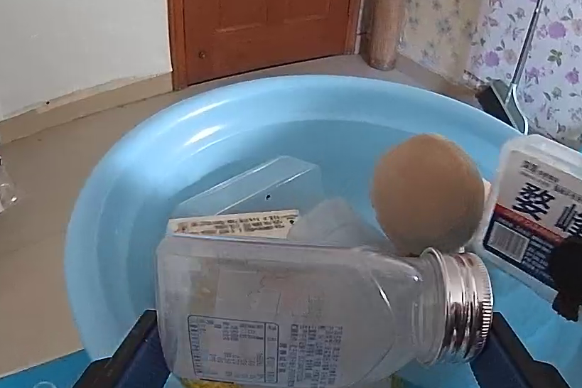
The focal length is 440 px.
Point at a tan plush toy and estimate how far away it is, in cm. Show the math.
Location: (429, 195)
Edge pixels: (371, 199), (484, 188)
Size in the image = sqrt((484 - 371)**2 + (199 - 188)**2) = 114 px
Real size ~ 4.2 cm
Depth = focal length * real size / size in the image = 440 * 4.2 / 114 = 16.2 cm
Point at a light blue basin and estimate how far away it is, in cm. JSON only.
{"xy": [335, 121], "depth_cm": 28.3}
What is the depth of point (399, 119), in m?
0.281
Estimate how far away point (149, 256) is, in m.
0.192
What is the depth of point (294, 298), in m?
0.099
